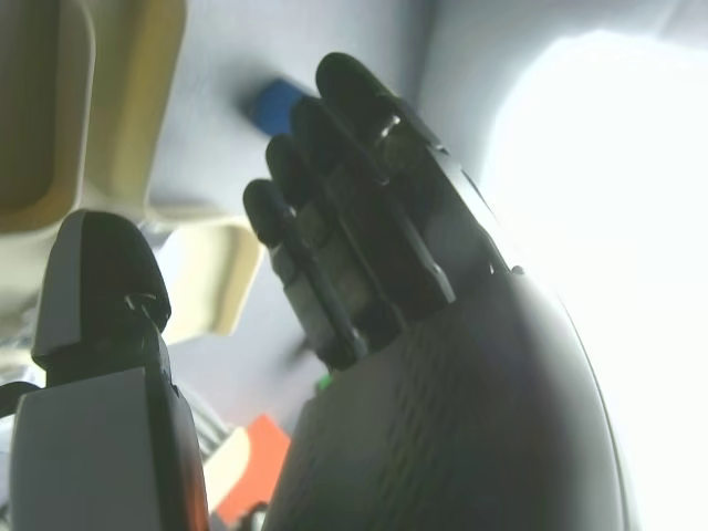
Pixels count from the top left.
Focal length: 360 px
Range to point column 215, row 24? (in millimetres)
145mm

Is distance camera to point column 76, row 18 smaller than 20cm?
yes

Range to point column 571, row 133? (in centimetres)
23.3cm

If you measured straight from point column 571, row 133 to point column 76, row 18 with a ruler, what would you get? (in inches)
9.9in

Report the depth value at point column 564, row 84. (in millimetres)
217mm

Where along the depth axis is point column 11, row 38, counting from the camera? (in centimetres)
10.3cm

